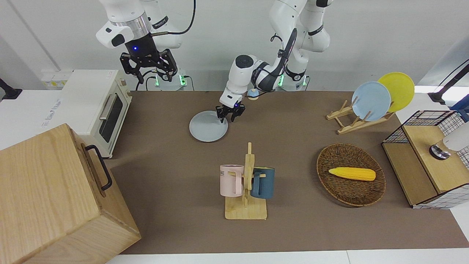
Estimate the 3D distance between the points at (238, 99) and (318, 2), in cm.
48.3
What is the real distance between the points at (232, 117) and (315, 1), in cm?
59.4
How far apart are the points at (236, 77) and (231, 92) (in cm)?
8.0
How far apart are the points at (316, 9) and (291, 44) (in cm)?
29.1
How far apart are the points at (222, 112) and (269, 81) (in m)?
0.289
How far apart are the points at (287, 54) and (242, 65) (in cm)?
18.9
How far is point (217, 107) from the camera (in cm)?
101.6
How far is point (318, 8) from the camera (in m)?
0.986
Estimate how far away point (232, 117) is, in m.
1.109
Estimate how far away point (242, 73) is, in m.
0.836
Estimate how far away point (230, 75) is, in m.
0.873
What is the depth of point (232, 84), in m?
0.889
